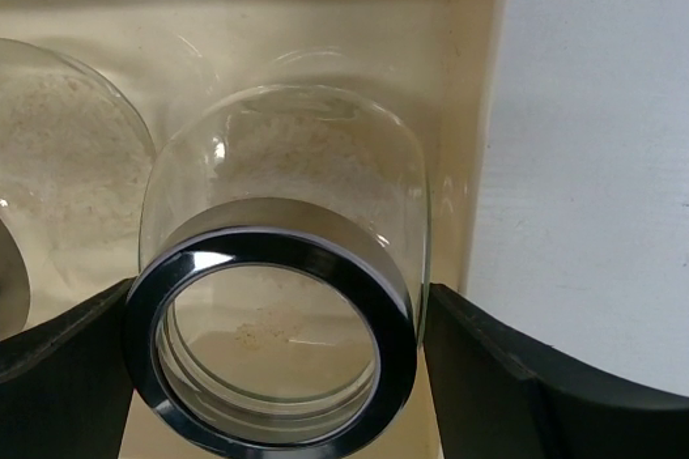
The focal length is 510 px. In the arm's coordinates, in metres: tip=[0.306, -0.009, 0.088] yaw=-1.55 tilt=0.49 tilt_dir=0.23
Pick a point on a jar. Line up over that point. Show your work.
Jar: pixel (271, 390)
Spot straight below the gripper: (311, 207)
Gap right in the picture: about -0.003 m
Gap up in the picture: about -0.025 m
Picture right, in the arm's axes = (cos(yaw), sin(yaw)) = (cos(-1.55), sin(-1.55)) = (0.021, -1.000)
Picture up, in the arm's axes = (-sin(yaw), cos(yaw)) = (1.000, 0.021)
Move = gap right * picture right + gap up * picture up = -0.003 * (0.021, -1.000) + (-0.025) * (1.000, 0.021) = (-0.025, 0.002) m
Target = tip + move = (0.306, -0.009) + (-0.025, 0.002) = (0.281, -0.007) m
Distance to move = sqrt((-0.025)^2 + 0.002^2) = 0.025 m
Already lined up (within 0.02 m)? 0.025 >= 0.02, so no
